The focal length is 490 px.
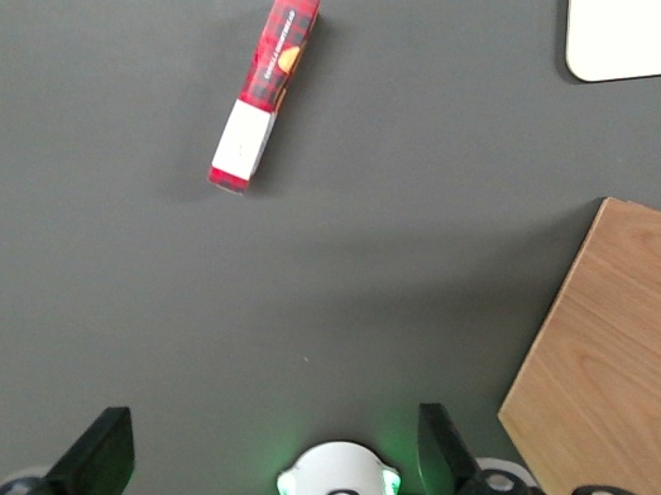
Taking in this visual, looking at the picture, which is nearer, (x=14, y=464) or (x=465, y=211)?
(x=465, y=211)

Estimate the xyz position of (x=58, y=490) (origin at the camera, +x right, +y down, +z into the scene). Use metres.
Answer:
(-0.062, 0.055, 0.108)

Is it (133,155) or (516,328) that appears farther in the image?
(516,328)

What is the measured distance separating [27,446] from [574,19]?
0.950m

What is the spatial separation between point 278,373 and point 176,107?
38.8 centimetres

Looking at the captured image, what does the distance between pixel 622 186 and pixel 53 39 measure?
28.45 inches

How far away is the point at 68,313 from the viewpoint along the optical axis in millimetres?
660

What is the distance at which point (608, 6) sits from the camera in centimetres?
57.5

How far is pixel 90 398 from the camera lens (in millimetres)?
703

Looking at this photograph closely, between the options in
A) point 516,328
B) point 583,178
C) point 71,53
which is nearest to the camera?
point 71,53

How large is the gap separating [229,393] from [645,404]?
1.679ft

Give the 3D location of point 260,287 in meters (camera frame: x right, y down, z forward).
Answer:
(-0.095, 0.054, 0.664)

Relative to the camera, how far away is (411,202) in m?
0.639

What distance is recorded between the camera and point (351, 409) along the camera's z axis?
732 mm

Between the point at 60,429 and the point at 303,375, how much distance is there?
1.252 feet

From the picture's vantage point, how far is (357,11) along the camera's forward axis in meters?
0.566

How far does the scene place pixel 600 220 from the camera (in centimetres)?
64.0

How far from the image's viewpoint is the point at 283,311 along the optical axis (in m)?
0.676

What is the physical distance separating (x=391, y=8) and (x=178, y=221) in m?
0.365

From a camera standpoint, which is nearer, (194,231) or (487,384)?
(194,231)

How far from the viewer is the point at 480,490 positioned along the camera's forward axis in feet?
0.334

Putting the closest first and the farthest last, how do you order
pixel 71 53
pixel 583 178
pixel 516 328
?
pixel 71 53
pixel 583 178
pixel 516 328

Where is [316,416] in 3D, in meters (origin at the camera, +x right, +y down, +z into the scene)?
(-0.022, 0.253, 0.732)
